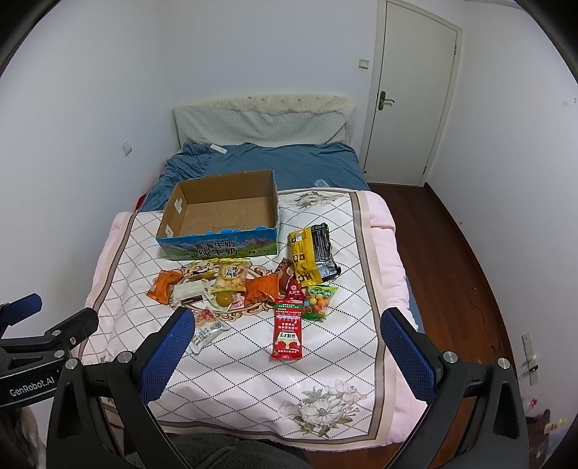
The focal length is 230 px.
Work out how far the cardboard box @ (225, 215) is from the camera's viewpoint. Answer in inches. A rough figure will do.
29in
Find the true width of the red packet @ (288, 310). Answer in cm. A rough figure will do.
6cm
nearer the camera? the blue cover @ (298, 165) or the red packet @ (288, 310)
the red packet
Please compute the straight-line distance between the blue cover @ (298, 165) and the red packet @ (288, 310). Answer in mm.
1221mm
